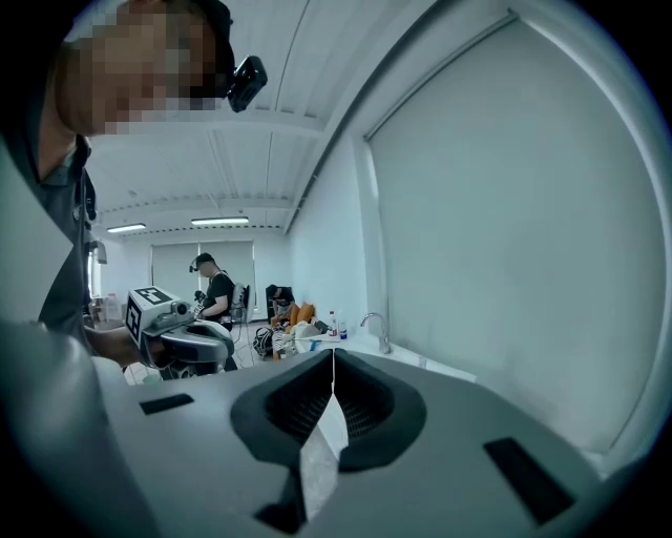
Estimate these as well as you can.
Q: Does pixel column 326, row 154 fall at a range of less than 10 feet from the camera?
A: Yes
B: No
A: A
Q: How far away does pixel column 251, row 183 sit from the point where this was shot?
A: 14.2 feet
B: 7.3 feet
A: B
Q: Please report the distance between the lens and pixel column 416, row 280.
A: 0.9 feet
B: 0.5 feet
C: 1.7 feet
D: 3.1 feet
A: D
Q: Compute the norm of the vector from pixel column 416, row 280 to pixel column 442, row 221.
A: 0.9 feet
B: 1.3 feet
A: B
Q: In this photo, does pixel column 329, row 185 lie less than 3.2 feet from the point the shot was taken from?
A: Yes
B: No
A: B
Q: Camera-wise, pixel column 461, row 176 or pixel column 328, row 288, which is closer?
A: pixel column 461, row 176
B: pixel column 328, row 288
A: A
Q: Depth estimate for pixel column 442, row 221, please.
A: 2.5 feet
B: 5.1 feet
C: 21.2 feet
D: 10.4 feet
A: A
